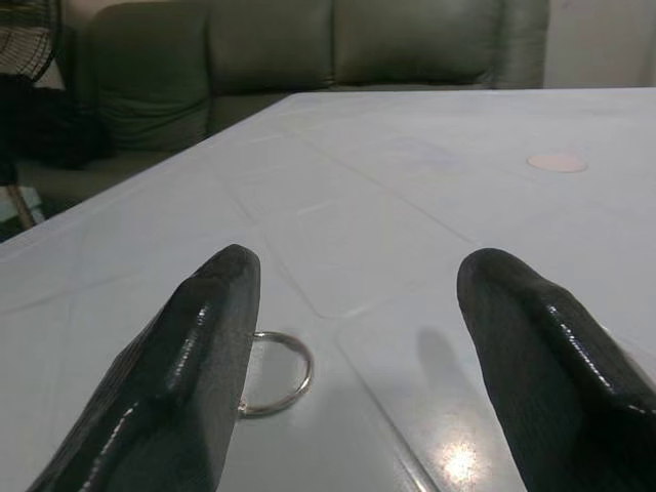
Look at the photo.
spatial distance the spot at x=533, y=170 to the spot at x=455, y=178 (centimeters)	6.4
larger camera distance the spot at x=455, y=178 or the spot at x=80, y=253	spot at x=455, y=178
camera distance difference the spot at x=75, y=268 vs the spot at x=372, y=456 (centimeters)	11.0
